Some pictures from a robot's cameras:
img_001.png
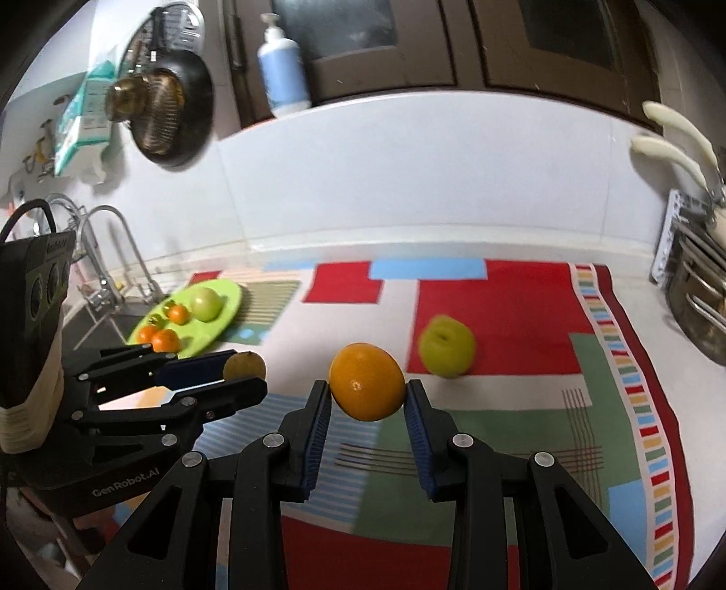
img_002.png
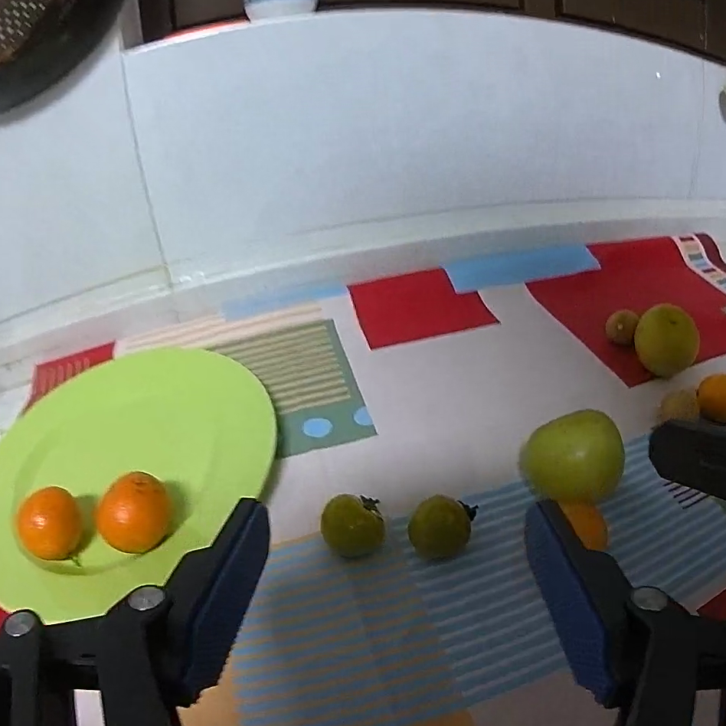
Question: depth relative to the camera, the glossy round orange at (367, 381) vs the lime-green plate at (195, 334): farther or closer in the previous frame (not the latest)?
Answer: Closer

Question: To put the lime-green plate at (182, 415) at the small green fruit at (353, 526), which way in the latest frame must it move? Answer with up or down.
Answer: Down

